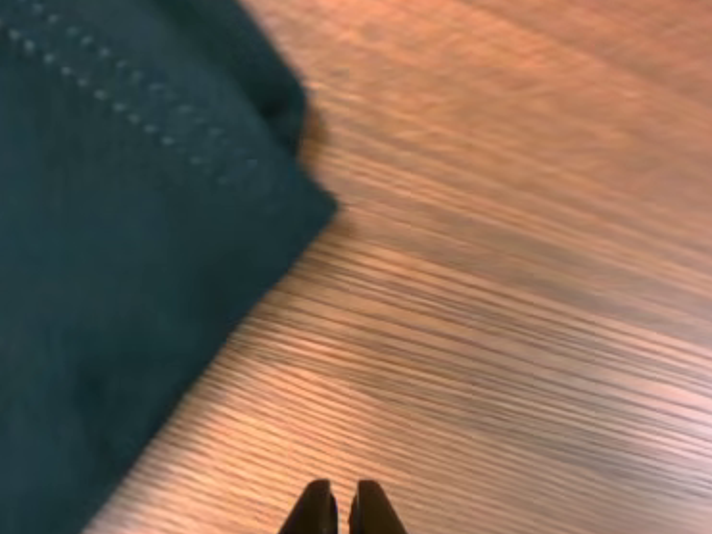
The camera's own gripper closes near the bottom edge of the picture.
Prompt: Give the depth of the black garment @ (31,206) relative to the camera.
Response: In camera coordinates, the black garment has a depth of 14.6 centimeters.

Prompt: Which way to the black garment from the tool tip, left or right?
Response: Relative to the end effector, the black garment falls on the left.

Prompt: vertical offset, wrist-cam image, gripper line to the black garment
Response: In the gripper frame, the black garment's up/down displacement from the approach line is 2.6 centimeters up.

